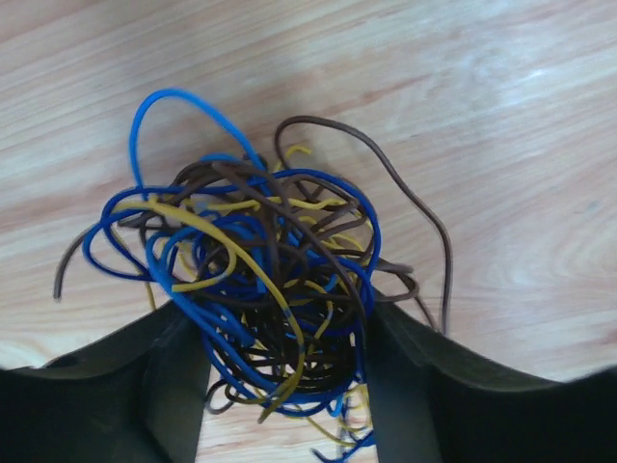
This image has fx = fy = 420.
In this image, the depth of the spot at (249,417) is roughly 218 mm.
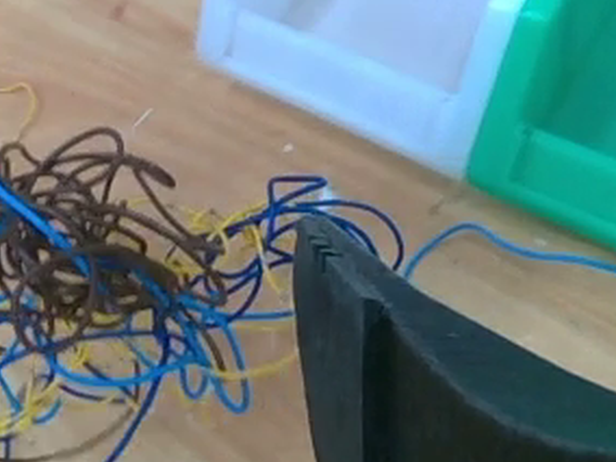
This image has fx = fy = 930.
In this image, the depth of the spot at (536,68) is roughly 319 mm.
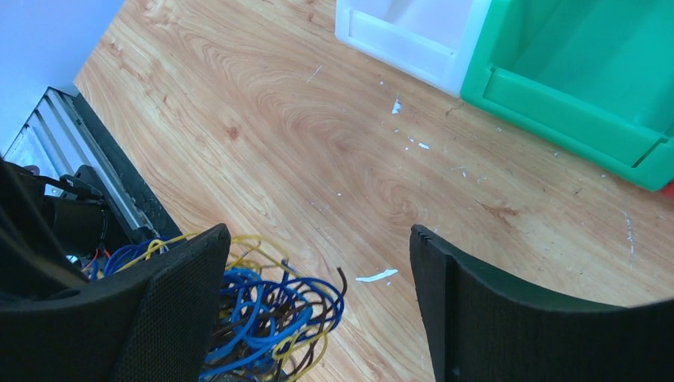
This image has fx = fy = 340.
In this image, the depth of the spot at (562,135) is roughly 198 mm.
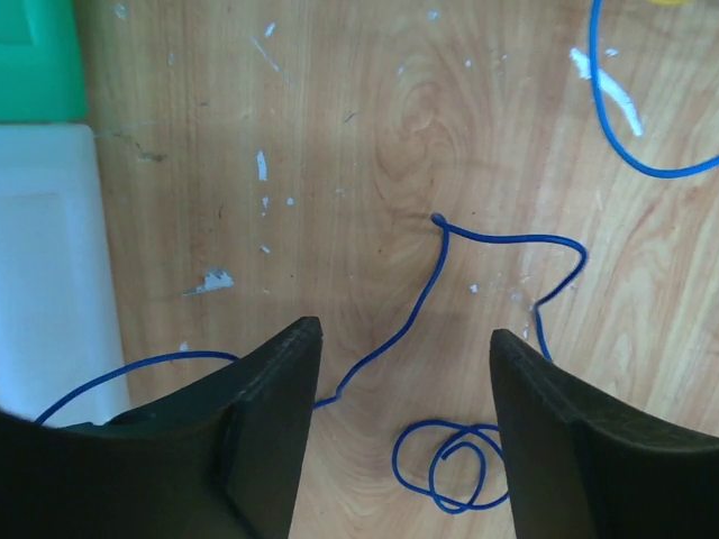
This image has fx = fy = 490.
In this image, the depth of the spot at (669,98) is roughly 138 mm.
